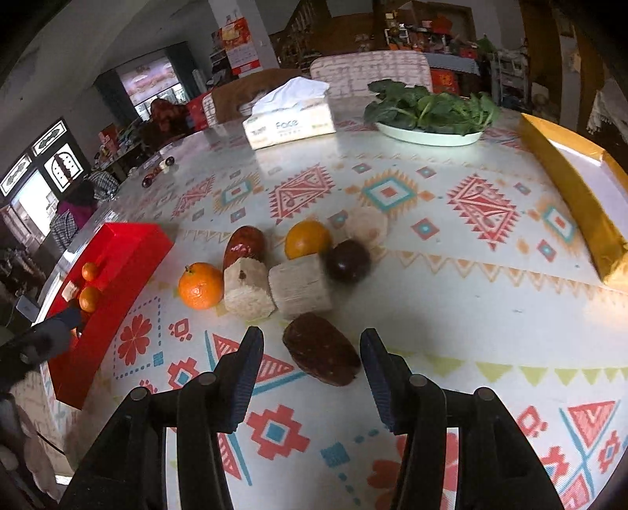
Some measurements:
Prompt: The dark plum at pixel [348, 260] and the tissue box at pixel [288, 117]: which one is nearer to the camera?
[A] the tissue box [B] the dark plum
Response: B

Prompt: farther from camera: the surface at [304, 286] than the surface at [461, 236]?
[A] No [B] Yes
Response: A

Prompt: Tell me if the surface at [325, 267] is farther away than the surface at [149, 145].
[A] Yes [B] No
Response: B

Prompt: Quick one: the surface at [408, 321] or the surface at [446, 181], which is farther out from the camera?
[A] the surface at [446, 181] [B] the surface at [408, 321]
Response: A

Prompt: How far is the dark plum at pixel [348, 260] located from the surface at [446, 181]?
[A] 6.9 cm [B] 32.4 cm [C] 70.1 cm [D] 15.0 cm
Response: D

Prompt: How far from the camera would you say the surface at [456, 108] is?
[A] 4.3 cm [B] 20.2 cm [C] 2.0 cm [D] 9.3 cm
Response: B

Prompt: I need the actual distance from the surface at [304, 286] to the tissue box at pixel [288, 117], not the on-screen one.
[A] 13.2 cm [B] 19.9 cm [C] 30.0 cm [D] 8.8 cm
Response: C

